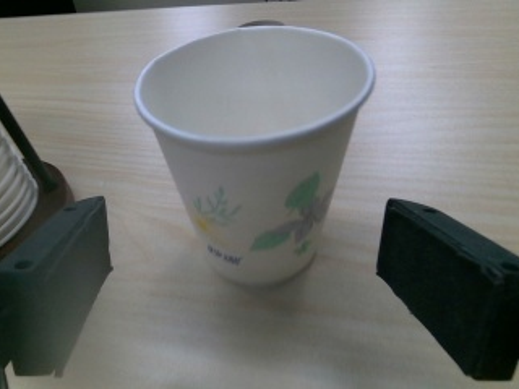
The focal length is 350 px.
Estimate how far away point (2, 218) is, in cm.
15.8
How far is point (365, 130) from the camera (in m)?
0.204
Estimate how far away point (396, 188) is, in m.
0.169
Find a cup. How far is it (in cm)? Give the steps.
Pixel: (248, 98)
Edges: (229, 31), (321, 232)
Size in pixels = sqrt((321 - 229)**2 + (232 - 31)**2) = 221 px
Actual size ~ 8.1 cm
Depth = focal length * actual size / size in pixels = 350 * 8.1 / 221 = 12.8 cm
